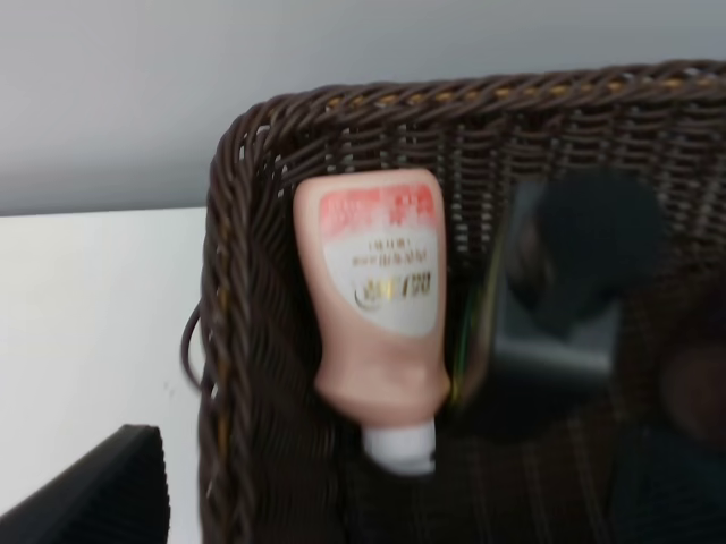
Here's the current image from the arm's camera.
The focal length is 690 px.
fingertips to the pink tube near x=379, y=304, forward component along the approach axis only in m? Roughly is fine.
Around 0.12 m

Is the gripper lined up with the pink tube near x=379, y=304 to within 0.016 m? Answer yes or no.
No

